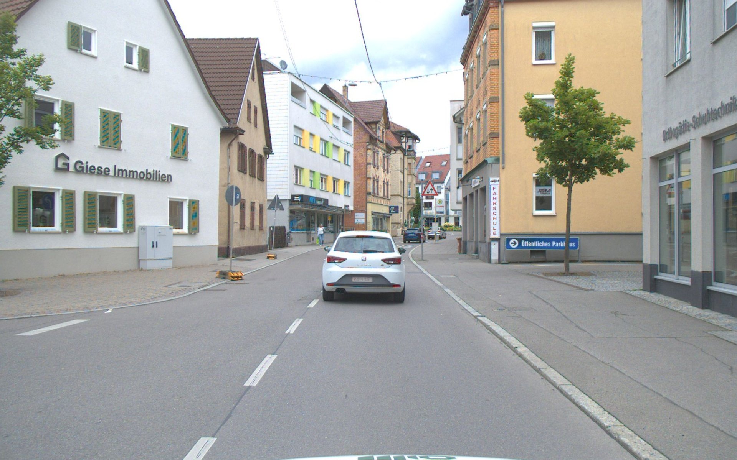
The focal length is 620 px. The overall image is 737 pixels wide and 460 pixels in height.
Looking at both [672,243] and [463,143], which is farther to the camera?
[463,143]

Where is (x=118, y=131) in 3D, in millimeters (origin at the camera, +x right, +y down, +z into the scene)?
(-8184, -2892, 19805)

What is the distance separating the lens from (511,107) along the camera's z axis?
26.9m

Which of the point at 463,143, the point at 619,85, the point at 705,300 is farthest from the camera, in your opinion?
the point at 463,143

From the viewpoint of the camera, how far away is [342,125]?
61.4m

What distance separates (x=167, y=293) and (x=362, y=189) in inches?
2306

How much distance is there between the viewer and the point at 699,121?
11.2 meters

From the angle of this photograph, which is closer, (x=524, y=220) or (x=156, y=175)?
(x=156, y=175)

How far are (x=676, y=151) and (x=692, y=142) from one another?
1313 millimetres

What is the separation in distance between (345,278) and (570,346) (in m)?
5.21

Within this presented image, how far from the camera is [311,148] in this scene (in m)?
53.2

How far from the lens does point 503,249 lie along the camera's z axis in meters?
26.8

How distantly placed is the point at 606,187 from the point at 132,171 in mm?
18750

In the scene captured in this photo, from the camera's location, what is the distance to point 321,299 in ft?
44.5

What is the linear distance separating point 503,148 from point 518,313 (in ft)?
54.9

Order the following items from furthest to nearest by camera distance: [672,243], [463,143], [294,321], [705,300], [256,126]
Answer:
[463,143] > [256,126] > [672,243] > [705,300] > [294,321]

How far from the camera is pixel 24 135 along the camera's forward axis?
1428cm

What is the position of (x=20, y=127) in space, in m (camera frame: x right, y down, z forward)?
(-9.66, -2.57, 16.92)

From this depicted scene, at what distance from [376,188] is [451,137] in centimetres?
3325

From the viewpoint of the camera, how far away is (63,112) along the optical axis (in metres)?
18.0

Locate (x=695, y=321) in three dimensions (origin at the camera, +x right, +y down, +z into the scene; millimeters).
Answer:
(5000, 1414, 9654)

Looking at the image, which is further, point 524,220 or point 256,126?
point 256,126

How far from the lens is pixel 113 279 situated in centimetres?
1741
